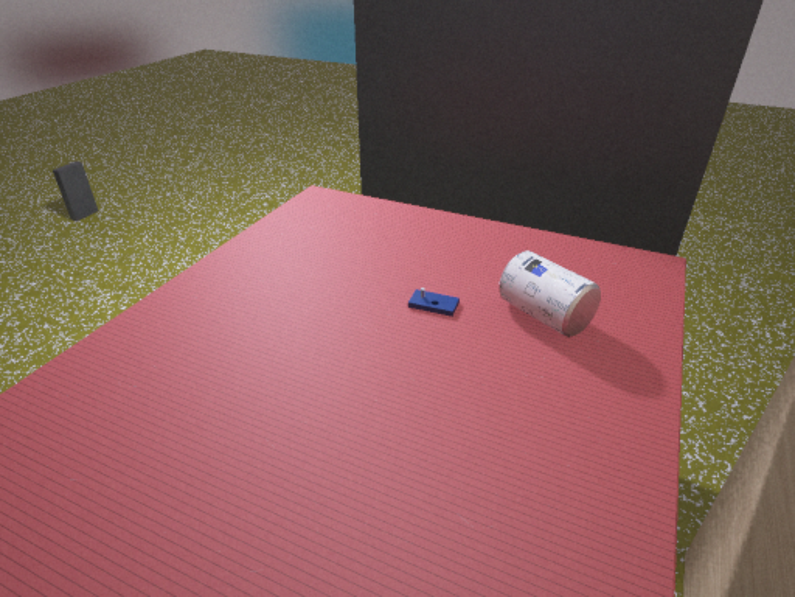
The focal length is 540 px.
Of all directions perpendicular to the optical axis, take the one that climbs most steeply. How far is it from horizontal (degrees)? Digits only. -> 55
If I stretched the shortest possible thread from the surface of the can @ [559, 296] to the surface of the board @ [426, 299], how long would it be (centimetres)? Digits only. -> 5.5
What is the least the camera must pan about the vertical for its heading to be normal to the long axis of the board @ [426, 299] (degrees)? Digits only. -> 20
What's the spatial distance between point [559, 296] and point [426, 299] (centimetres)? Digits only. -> 17.8
